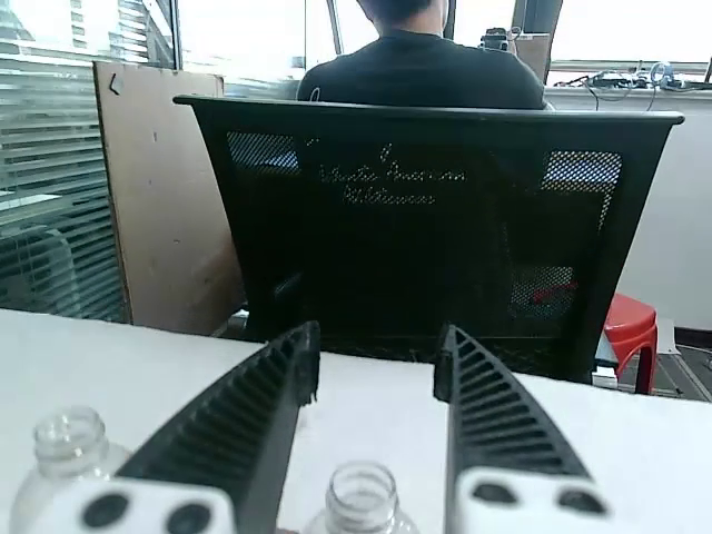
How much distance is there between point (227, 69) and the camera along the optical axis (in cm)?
127.3

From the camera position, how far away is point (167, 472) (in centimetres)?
8.2

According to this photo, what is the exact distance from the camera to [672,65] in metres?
1.536

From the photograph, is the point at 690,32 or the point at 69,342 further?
the point at 690,32

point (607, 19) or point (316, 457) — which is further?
point (607, 19)

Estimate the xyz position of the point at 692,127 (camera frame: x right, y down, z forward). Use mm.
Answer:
(1050, -407, 1550)

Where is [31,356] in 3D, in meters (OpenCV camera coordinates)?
(-0.282, 0.086, 0.449)

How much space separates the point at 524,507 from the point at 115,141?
0.816 meters

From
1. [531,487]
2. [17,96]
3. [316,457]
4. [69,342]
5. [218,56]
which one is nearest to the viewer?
[531,487]

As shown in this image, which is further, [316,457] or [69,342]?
[69,342]

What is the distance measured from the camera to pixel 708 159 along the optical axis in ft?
5.125

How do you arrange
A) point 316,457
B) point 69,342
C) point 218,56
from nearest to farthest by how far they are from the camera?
point 316,457, point 69,342, point 218,56

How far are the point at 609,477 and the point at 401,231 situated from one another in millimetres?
348

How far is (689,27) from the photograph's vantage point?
60.87 inches

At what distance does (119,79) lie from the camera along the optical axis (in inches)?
30.31

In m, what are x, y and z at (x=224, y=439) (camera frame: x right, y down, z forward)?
(-0.023, 0.032, 0.091)

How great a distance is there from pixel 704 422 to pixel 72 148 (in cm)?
90.0

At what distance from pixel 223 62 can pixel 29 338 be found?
3.115ft

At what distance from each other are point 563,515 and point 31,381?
1.478 ft

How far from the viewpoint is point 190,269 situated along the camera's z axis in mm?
986

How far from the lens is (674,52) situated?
1576mm

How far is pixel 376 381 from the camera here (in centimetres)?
41.1

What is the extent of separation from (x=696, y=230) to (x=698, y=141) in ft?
0.909
